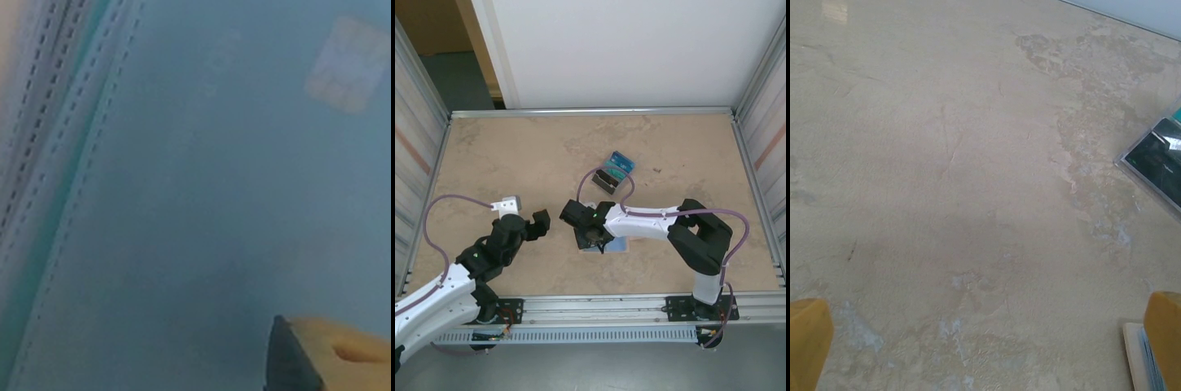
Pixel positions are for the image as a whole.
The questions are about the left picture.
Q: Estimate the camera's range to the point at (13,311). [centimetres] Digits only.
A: 10.4
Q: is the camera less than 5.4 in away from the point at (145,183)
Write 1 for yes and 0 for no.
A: 1
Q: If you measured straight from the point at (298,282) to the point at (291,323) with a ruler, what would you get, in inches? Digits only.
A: 0.5
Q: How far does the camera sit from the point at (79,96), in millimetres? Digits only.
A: 94
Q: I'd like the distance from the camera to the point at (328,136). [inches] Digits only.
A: 3.8
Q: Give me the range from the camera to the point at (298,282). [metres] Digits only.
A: 0.105
